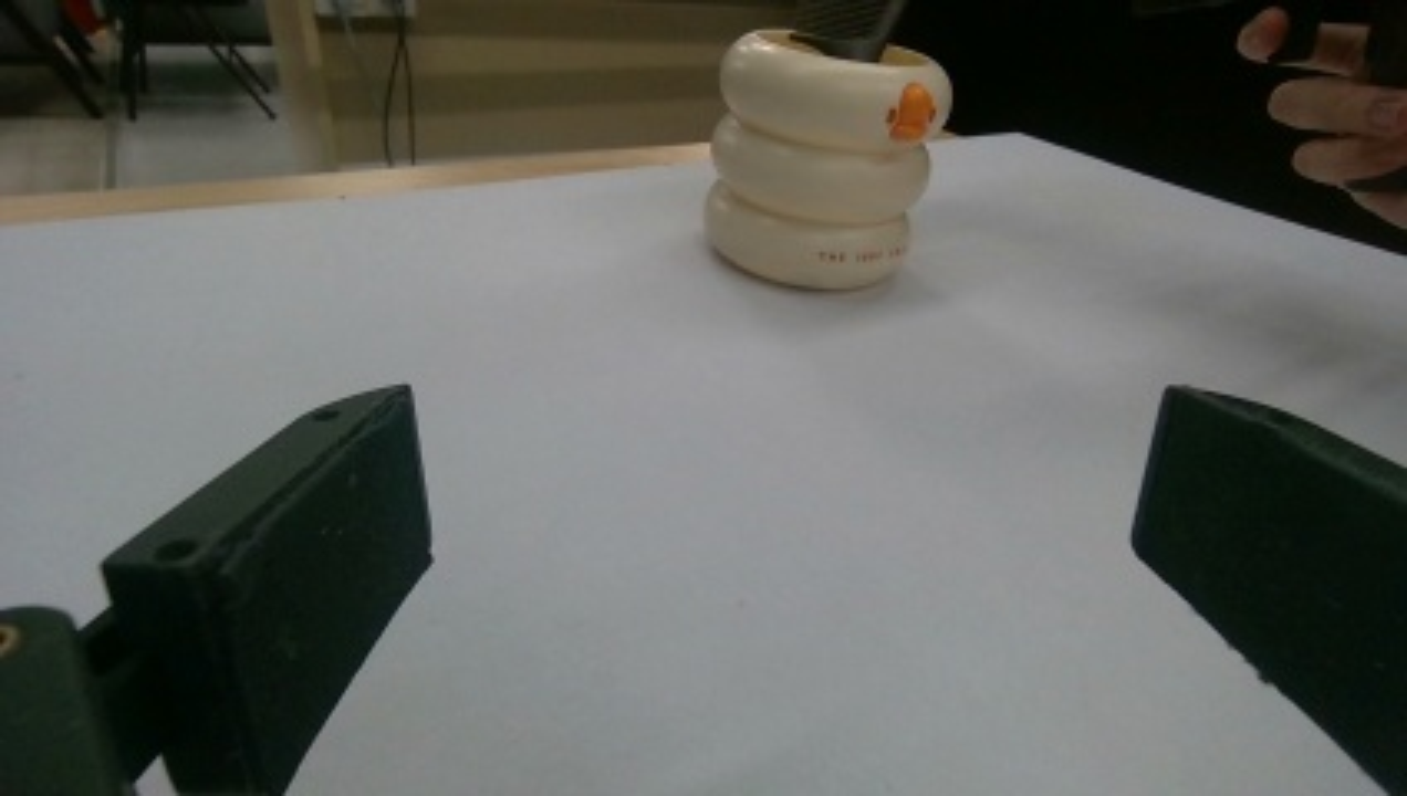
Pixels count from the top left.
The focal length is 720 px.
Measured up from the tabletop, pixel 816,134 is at 69 mm.
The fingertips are 73 mm off the tabletop.
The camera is 141 mm above the tabletop.
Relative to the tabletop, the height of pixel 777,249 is 18 mm.
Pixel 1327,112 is 96 mm above the tabletop.
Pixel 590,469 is 0 mm above the tabletop.
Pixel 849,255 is 20 mm above the tabletop.
